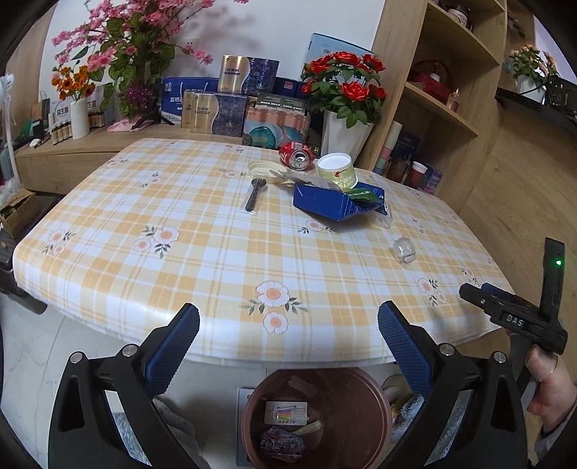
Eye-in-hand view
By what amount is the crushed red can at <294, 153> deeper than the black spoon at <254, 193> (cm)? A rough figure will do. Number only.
13
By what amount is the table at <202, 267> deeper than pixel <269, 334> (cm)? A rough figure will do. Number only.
4
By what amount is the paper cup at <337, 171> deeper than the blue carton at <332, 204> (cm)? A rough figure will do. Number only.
6
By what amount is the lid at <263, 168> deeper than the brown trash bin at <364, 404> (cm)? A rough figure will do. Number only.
18
